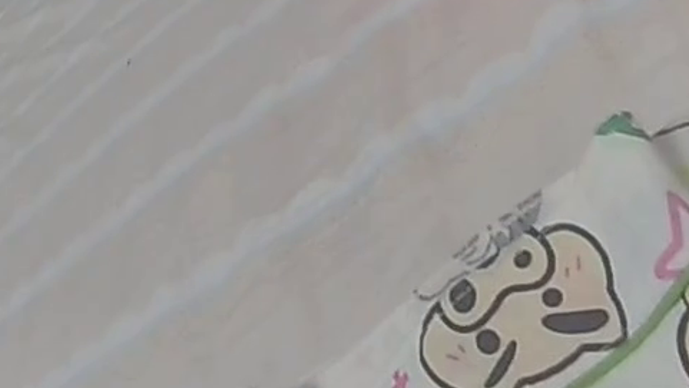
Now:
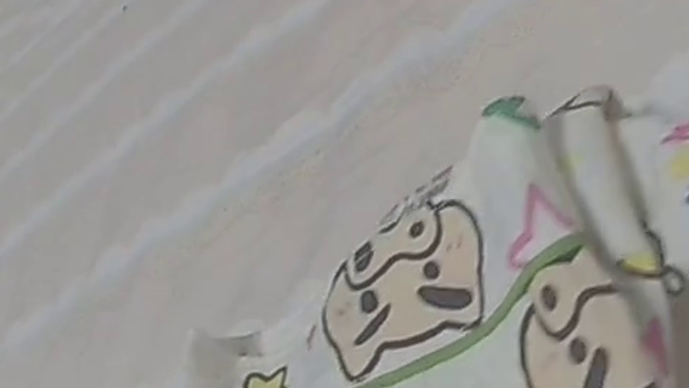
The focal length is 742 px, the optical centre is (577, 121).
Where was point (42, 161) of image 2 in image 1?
[48, 219]
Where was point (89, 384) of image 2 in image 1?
out of view
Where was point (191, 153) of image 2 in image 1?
[199, 220]
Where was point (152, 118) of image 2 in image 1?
[159, 180]
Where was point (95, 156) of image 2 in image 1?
[101, 218]
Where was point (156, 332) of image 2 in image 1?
out of view
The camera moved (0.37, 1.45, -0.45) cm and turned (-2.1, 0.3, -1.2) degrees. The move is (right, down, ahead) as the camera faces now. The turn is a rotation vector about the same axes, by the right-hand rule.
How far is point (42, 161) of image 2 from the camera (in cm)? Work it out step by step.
Match in image 1: (48, 219)
Lens distortion: too large to triangulate
Estimated depth ≈ 39.0 cm
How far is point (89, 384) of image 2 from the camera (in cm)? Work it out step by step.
Match in image 1: out of view, so can't triangulate
Estimated depth ≈ 26.0 cm
